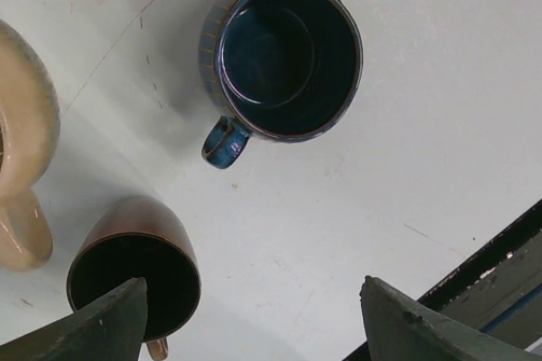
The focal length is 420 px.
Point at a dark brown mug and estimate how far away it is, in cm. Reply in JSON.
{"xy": [117, 260], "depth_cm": 26.7}
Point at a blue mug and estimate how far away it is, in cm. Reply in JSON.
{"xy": [280, 58], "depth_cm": 25.9}
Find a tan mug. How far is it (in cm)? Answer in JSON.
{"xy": [4, 125], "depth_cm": 17.0}
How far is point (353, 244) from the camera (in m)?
0.335
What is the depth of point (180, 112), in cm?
26.5
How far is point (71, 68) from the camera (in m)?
0.242
